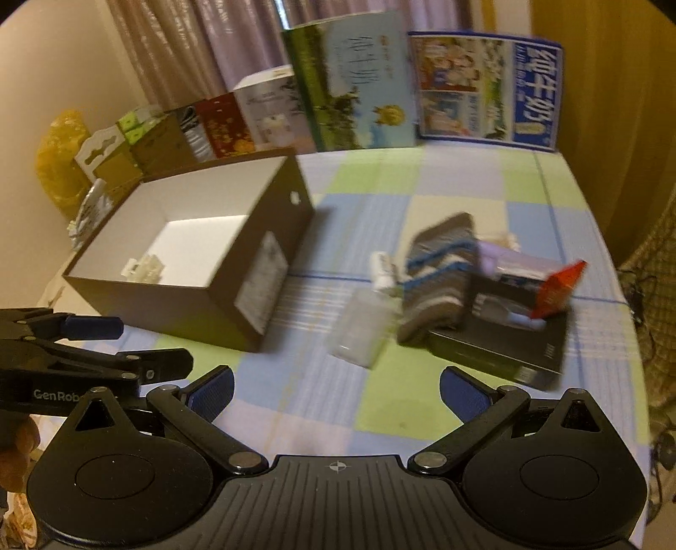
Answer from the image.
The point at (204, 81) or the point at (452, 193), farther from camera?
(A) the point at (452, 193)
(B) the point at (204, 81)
B
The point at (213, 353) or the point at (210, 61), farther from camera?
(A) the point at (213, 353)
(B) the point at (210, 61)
B
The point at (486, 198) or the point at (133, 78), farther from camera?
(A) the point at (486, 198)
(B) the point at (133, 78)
B
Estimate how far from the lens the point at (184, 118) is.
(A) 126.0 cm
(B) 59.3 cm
A
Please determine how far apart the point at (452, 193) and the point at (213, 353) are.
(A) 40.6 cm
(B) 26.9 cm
A
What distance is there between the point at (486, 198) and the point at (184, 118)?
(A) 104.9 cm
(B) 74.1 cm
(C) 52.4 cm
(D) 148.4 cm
D
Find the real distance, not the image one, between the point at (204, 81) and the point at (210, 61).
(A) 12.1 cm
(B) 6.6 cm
A
